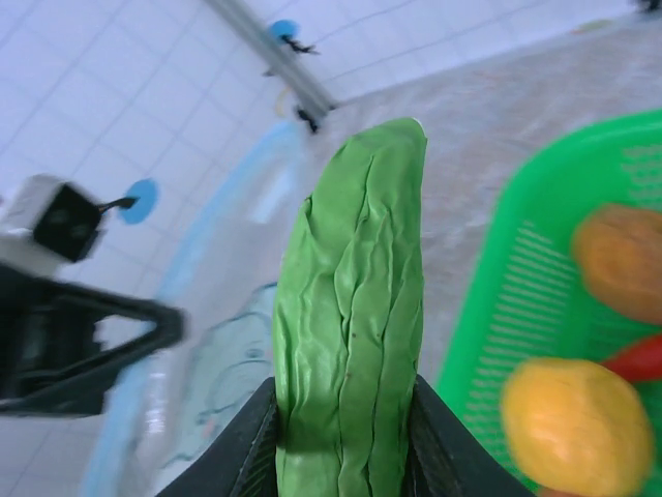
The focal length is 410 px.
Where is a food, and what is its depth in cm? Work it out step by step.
Pixel: (617, 243)
Edge pixels: (617, 204), (617, 311)
Size in pixels = 311 - 204 = 107 px
Physical size: about 7.1 cm
Distance from the camera = focal length * physical size / size in pixels = 410 * 7.1 / 107 = 27.2 cm
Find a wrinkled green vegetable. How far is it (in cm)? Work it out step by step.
Pixel: (348, 313)
Edge pixels: (275, 306), (422, 308)
Size in pixels = sqrt((422 - 275)^2 + (308 - 306)^2) = 147 px
Physical size: about 3.0 cm
Distance from the camera = focal length * physical size / size in pixels = 410 * 3.0 / 147 = 8.4 cm
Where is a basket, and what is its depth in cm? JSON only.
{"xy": [530, 308], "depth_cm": 27.7}
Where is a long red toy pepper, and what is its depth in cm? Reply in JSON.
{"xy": [637, 362], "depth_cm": 24.4}
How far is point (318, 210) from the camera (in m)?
0.083
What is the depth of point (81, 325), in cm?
22.0
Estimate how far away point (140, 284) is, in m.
0.683
